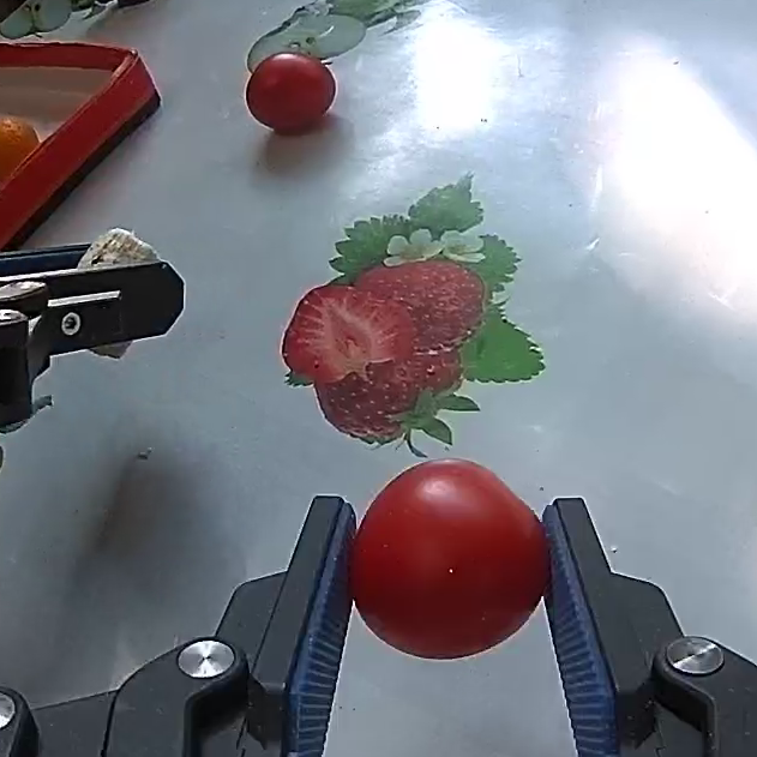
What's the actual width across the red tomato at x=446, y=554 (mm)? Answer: 30 mm
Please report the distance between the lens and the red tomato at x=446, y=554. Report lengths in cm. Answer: 11 cm
